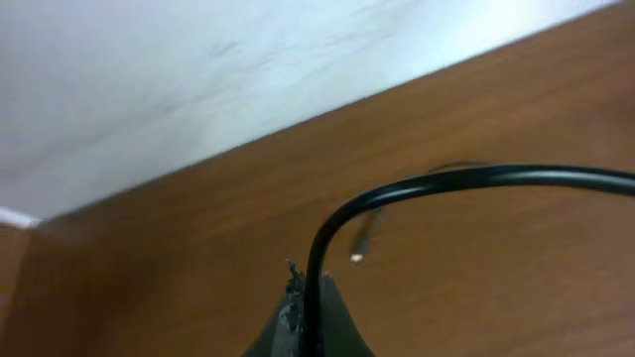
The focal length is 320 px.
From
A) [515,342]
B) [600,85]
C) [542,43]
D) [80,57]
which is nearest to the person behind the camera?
[515,342]

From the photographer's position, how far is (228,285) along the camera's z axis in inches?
17.36

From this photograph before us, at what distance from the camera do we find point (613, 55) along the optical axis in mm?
430

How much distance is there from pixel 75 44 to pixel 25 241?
18.00 inches

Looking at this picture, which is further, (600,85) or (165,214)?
(165,214)

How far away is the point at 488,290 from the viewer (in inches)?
13.57

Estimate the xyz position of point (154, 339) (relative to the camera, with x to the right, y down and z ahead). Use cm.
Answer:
(-22.4, 21.9, 43.6)

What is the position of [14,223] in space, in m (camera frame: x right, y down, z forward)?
(-0.569, 0.083, 0.598)

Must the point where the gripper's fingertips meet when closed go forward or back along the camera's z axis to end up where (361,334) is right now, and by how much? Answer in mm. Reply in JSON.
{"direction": "forward", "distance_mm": 267}

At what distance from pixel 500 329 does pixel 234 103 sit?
0.441 meters

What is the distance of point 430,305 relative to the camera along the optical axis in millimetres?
355

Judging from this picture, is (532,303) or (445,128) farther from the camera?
(445,128)

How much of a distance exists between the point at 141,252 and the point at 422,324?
433 millimetres

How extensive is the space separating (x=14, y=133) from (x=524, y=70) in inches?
28.63

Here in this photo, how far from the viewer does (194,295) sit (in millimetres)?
449

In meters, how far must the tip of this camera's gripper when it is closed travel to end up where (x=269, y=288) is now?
0.350

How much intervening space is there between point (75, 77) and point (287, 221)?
0.325 m

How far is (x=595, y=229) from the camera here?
34.1 centimetres

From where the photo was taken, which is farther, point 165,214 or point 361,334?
point 165,214

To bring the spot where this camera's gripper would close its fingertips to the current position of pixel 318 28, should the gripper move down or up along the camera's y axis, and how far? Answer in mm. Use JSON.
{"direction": "up", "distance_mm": 228}

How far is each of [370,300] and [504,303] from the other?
141 millimetres

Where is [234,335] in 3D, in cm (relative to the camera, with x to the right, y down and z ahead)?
(-10.5, 19.8, 40.5)

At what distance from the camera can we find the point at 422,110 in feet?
1.577

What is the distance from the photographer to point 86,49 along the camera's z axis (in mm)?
371

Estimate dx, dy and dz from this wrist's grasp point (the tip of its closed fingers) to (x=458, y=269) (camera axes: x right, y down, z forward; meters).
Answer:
(0.161, 0.068, 0.268)

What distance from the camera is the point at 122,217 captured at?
566mm

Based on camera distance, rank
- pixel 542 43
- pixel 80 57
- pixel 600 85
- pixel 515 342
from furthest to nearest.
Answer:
pixel 542 43 > pixel 600 85 > pixel 80 57 > pixel 515 342
